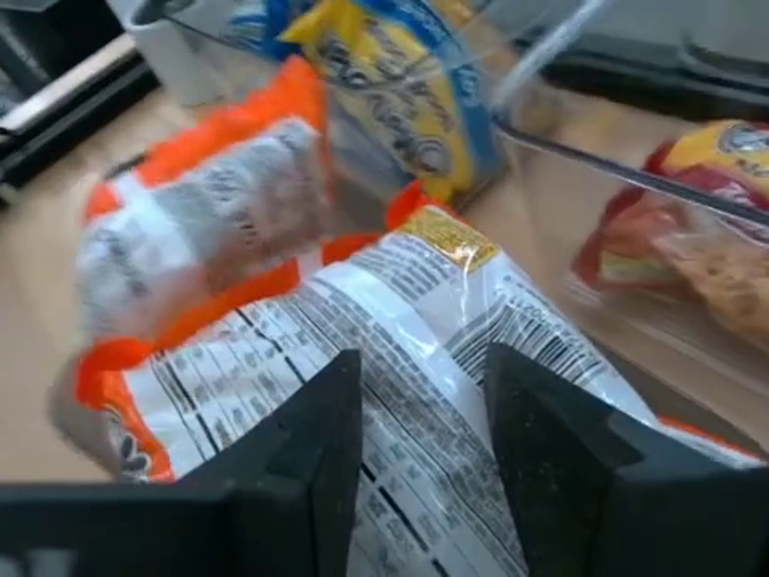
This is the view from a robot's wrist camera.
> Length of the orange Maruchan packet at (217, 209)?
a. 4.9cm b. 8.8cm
b
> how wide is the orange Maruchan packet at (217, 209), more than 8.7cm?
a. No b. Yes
a
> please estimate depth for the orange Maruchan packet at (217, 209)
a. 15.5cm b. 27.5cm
a
